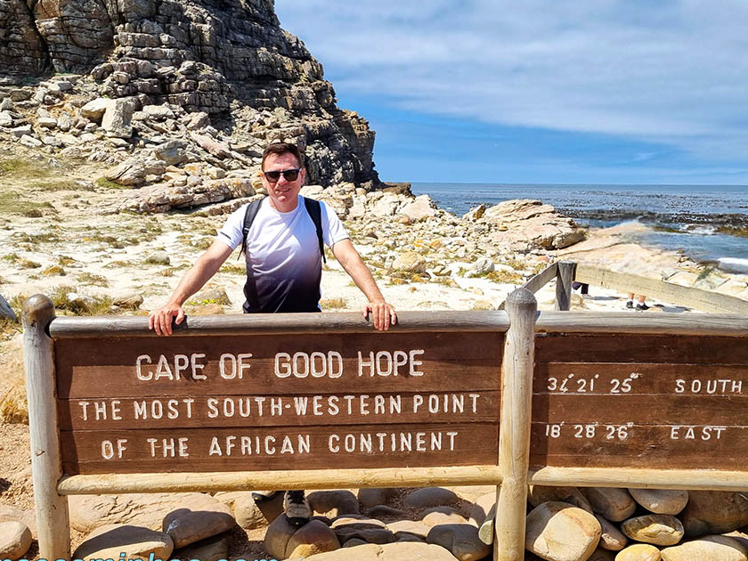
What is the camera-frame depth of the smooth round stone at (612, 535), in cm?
338.5
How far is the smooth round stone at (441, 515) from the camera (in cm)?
399.6
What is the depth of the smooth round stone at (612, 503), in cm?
347.5
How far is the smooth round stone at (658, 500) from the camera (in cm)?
340.8
